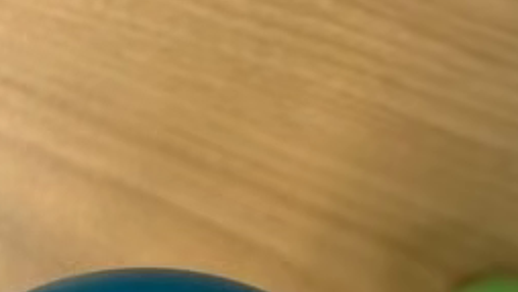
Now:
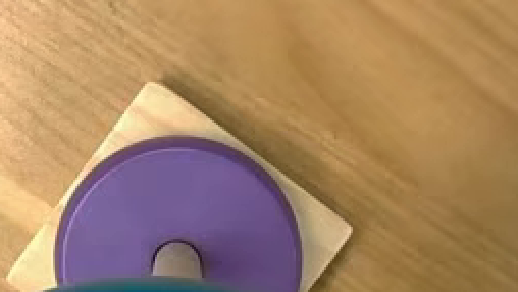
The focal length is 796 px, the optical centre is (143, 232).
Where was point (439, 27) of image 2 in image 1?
[138, 166]
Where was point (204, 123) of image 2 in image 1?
out of view
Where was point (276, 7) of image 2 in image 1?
out of view
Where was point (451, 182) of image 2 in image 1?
out of view
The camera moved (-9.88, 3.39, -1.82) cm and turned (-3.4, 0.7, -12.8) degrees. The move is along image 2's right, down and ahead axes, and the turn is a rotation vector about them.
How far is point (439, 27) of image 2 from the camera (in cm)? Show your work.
In image 1: (138, 166)
Lens distortion: small
With the camera's turn undone = (138, 166) rotated by (3.4, -0.7, 12.8) degrees = (148, 118)
Disparity in x = 148 - 439 = -291 px
Pixels from centre = 148 - 143 = 5 px
Depth = (focal length * move right - pixels from centre * move ahead) / disparity = (796 * (-9.88) - 5 * (-1.82)) / (-291) = (-7864.48 - (-9.1)) / (-291) = -7855.38 / (-291) = 27.0 cm
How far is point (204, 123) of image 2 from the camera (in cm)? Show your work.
In image 1: out of view, so can't triangulate
Depth: about 25.6 cm
